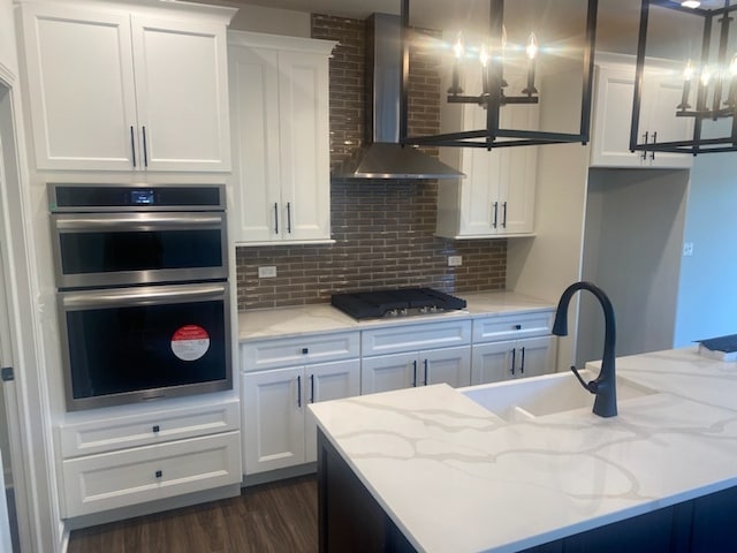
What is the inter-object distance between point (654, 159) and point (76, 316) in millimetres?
3682

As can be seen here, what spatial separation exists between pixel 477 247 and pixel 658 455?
2.69m

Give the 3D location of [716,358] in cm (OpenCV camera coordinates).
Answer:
(159, 38, 237)

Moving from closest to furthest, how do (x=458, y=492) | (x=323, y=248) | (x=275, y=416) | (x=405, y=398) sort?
(x=458, y=492), (x=405, y=398), (x=275, y=416), (x=323, y=248)

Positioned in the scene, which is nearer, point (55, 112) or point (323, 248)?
point (55, 112)

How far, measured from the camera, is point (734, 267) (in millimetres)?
4121

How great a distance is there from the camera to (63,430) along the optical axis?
2467 mm

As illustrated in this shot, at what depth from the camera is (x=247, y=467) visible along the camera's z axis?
295cm

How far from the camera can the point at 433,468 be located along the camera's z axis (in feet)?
4.75

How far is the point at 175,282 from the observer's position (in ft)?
8.40

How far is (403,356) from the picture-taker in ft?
10.7

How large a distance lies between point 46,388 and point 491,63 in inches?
91.8

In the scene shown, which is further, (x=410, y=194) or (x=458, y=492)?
(x=410, y=194)

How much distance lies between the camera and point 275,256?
135 inches

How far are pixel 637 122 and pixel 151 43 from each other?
7.00ft

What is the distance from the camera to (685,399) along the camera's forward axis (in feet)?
6.35

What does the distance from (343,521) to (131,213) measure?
1.67 metres

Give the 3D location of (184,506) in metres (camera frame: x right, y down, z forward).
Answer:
(-1.02, 1.27, 2.86)

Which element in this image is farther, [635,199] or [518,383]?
[635,199]

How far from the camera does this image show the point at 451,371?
342 centimetres

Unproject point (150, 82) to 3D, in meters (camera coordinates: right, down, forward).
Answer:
(-1.03, -0.91, 2.44)

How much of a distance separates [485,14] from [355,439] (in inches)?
110

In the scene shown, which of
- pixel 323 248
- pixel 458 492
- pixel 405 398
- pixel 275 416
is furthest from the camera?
pixel 323 248
